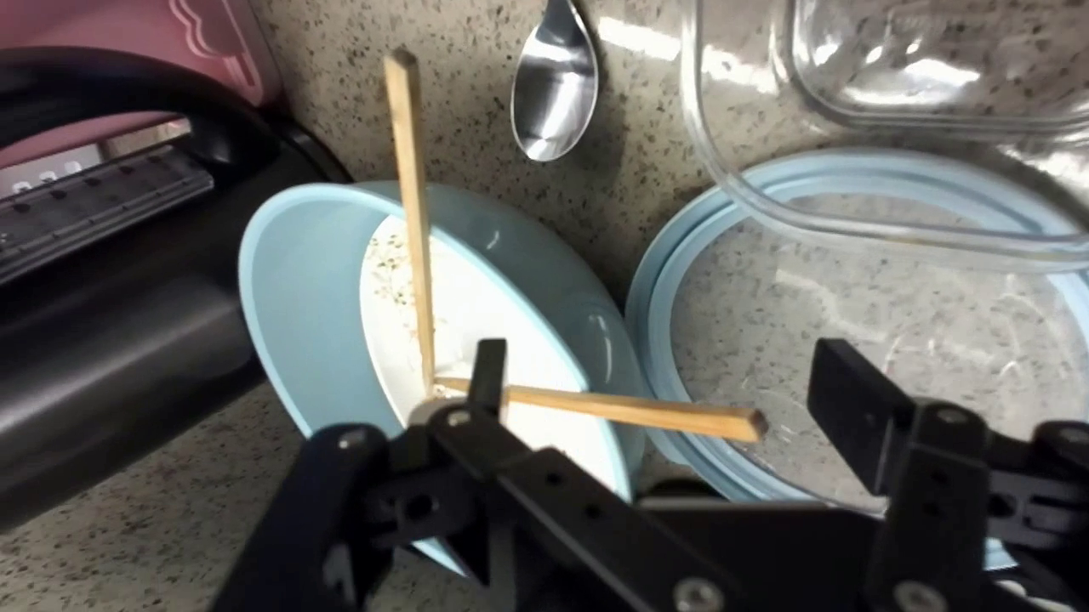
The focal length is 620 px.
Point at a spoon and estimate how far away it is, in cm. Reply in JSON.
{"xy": [554, 92], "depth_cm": 24.5}
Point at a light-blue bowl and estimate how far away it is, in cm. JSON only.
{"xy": [311, 226], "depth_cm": 28.6}
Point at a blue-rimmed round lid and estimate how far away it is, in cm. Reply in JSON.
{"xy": [973, 334], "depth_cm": 22.4}
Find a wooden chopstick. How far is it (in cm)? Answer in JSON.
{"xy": [402, 70], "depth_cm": 14.1}
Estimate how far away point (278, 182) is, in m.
0.35
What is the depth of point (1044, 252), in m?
0.15
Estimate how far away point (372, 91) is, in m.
0.33
